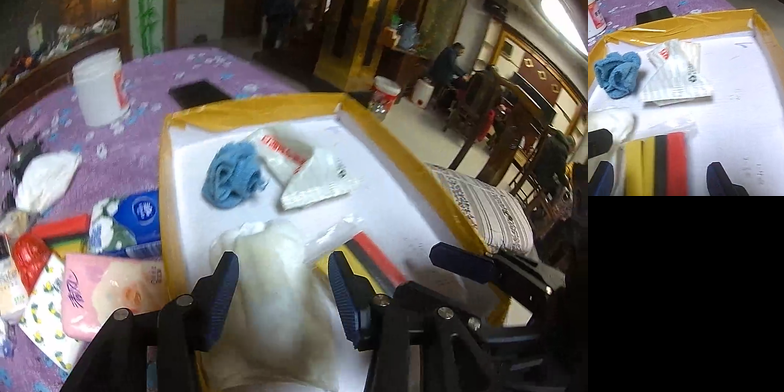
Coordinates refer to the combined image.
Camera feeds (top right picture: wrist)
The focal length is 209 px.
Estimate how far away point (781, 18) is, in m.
1.814
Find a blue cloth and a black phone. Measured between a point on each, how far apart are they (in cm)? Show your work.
Blue cloth: at (619, 74), depth ≈ 22.0 cm
Black phone: at (654, 14), depth ≈ 42.5 cm
Difference across the image ≈ 17.7 cm
Depth difference = 42.5 - 22.0 = 20.5 cm
Distance = √(difference across the image² + depth difference²) = √(17.7² + 20.5²) = 27.1 cm
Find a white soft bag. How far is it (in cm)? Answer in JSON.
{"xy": [612, 124], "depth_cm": 18.7}
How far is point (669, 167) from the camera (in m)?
0.147
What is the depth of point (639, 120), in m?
0.216
